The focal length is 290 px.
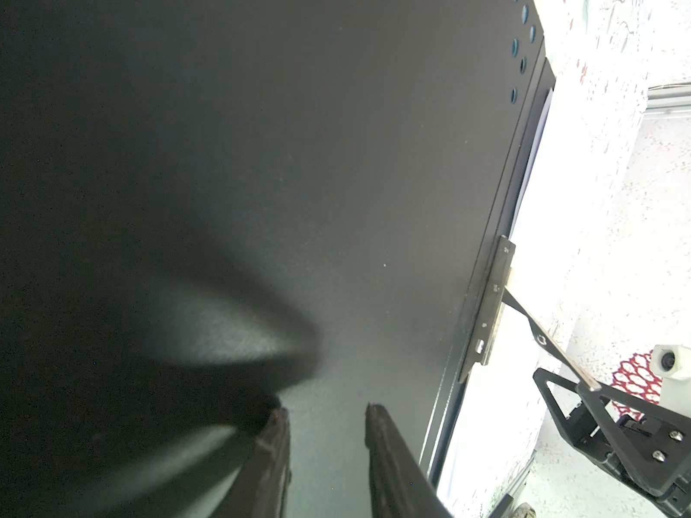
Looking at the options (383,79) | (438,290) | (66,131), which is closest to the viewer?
(66,131)

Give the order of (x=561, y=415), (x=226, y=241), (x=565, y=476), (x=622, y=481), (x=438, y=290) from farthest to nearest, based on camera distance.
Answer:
(x=565, y=476)
(x=561, y=415)
(x=622, y=481)
(x=438, y=290)
(x=226, y=241)

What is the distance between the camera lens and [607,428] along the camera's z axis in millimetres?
263

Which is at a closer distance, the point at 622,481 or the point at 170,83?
the point at 170,83

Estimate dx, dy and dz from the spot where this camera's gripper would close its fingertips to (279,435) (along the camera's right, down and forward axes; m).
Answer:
(-0.012, -0.006, -0.017)

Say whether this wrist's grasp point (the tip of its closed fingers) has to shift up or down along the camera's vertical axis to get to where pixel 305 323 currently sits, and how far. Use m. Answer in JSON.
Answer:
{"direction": "up", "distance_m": 0.032}

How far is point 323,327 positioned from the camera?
0.09m

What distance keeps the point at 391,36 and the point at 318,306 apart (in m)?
0.08

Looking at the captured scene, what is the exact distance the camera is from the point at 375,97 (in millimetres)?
90

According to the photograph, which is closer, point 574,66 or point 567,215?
point 574,66

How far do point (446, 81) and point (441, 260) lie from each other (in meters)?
0.07

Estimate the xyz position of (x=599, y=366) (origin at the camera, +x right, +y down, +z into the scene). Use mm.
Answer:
(532, 211, 637)

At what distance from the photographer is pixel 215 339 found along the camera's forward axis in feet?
0.22

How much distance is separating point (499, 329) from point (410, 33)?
0.719ft

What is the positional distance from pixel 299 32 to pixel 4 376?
84mm

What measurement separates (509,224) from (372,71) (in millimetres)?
165

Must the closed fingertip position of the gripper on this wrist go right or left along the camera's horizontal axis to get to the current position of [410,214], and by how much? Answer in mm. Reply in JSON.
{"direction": "right", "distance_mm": 31}

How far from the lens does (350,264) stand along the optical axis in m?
0.10

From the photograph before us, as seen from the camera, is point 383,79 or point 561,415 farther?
point 561,415

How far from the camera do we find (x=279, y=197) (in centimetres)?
7.1

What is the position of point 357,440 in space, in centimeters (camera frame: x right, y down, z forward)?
(0.5, 7.3, 12.4)

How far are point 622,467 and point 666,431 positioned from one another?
6.2cm

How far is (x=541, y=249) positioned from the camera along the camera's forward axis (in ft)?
0.92

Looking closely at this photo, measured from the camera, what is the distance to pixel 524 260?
252mm

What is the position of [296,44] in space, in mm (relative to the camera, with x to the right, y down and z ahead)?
(-12, -48, 68)

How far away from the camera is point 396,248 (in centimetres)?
11.6

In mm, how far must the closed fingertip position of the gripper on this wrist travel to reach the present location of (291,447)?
15
